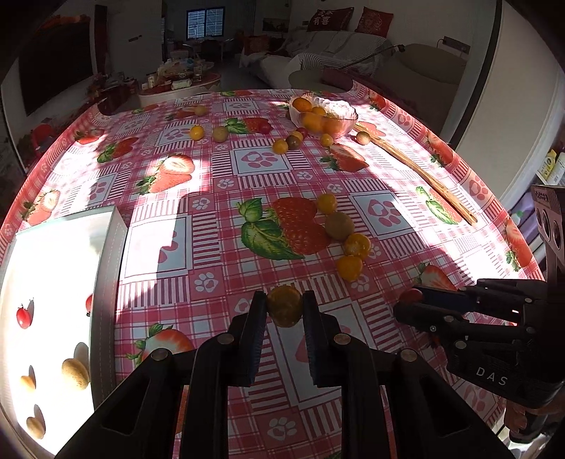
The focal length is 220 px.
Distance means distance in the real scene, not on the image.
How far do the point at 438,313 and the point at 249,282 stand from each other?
143mm

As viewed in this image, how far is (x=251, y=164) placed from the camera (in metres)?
0.268

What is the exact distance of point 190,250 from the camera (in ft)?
0.595

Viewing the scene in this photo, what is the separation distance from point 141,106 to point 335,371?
82.05 inches

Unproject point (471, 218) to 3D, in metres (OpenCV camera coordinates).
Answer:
(0.297, -0.037, 0.252)

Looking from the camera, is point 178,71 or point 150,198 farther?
point 178,71

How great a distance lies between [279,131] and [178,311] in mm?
315

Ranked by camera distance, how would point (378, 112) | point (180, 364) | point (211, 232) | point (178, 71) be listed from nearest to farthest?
point (180, 364), point (211, 232), point (378, 112), point (178, 71)

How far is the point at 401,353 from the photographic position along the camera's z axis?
0.216ft

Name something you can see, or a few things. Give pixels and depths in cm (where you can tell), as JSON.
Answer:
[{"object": "yellow-brown tomato", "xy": [284, 305], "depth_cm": 11.0}, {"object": "long wooden stick", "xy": [420, 173], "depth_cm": 30.7}, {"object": "red tomato", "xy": [23, 316]}, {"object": "white tray", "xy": [53, 282]}]

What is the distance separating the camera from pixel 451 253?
0.698ft

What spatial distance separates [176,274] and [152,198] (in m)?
0.110

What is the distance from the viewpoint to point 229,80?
231.4 centimetres

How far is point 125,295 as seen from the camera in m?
0.145

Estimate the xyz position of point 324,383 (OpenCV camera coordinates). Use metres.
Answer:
(0.014, 0.051, 0.066)

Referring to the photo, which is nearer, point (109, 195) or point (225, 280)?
point (225, 280)

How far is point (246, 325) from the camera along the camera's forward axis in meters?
0.088

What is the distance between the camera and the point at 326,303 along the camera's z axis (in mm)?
166
